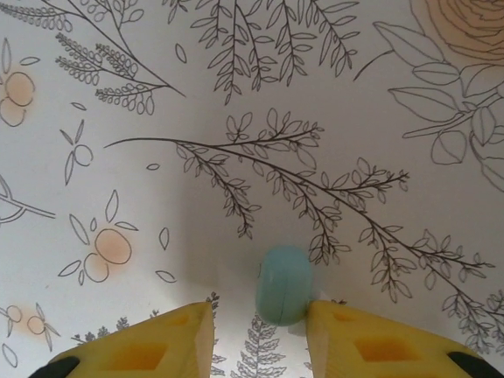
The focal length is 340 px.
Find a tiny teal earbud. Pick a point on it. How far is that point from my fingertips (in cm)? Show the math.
Where the fingertips would meet: at (261, 317), depth ≈ 9.3 cm
Tiny teal earbud: at (284, 288), depth ≈ 9.2 cm
Forward = object depth - fingertip depth = 9.2 - 9.3 = -0.1 cm
Right of the fingertips ≈ 0.6 cm
Down from the fingertips ≈ -0.8 cm
Straight-line distance = sqrt(forward^2 + right^2 + down^2) = sqrt((-0.1)^2 + 0.6^2 + (-0.8)^2) = 1.0 cm
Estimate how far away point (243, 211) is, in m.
0.100
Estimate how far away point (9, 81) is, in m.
0.108
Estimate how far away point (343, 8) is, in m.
0.088
